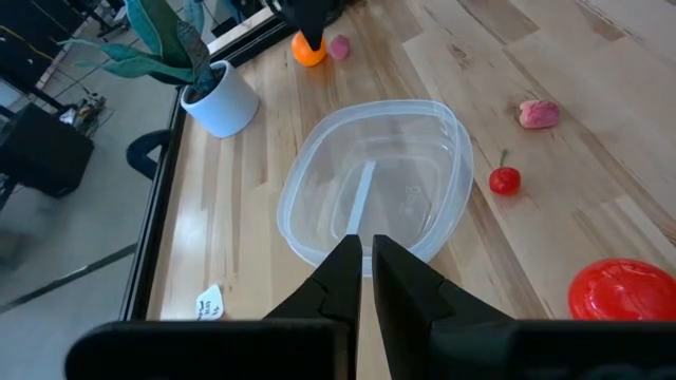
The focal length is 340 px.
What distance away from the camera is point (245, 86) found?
52.0 centimetres

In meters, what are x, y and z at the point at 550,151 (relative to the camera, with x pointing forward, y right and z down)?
(0.279, 0.173, -0.034)

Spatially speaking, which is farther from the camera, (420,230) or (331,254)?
(420,230)

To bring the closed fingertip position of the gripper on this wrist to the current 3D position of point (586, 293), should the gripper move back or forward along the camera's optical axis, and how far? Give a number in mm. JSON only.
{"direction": "forward", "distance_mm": 86}

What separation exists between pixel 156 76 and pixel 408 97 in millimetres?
323

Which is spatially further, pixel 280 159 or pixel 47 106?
pixel 47 106

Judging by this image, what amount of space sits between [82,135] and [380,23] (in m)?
3.768

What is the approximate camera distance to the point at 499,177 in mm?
274

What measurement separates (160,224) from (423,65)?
1.347ft

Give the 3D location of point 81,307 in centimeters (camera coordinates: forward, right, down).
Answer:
(201.0, -153.8, 68.0)

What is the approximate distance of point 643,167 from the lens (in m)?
0.241

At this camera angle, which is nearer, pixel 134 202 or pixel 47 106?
pixel 134 202

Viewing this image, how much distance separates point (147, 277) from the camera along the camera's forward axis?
423mm

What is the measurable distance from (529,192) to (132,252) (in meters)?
2.312

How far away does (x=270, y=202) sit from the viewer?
0.404 meters

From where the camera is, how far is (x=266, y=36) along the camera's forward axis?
62.8cm

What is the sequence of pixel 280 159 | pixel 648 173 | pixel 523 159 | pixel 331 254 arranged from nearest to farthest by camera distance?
pixel 331 254 → pixel 648 173 → pixel 523 159 → pixel 280 159

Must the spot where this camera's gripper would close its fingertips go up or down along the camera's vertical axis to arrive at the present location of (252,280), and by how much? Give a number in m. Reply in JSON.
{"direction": "down", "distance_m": 0.071}

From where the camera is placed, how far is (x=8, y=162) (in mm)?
2675

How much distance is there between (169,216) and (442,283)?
1.615 feet

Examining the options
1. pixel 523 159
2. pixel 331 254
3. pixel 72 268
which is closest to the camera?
pixel 331 254

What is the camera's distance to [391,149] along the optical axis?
0.361m

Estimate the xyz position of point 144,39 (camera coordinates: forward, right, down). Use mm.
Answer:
(408, -237, -185)

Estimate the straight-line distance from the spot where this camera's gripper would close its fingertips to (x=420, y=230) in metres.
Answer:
0.195

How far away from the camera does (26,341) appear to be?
209.3 cm

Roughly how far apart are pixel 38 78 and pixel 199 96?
434.8cm

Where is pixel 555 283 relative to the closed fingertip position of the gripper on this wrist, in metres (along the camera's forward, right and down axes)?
(0.119, 0.134, 0.042)
